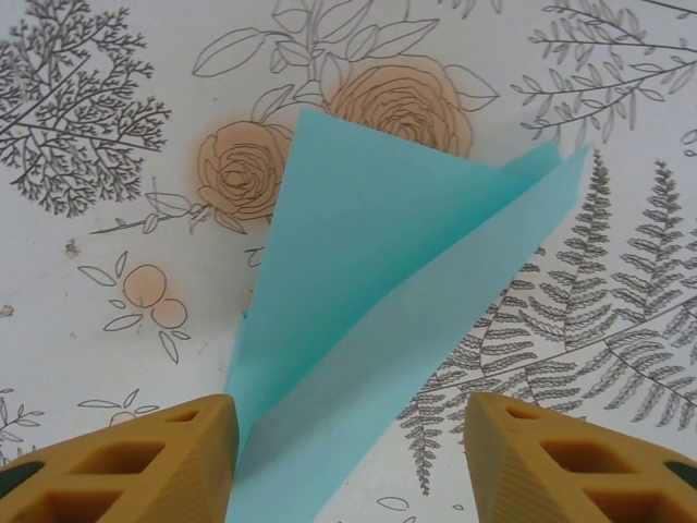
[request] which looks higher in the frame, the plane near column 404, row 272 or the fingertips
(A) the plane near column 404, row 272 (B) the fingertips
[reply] (A)
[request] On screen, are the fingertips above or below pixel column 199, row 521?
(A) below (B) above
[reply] (B)
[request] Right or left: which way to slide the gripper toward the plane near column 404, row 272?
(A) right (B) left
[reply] (A)
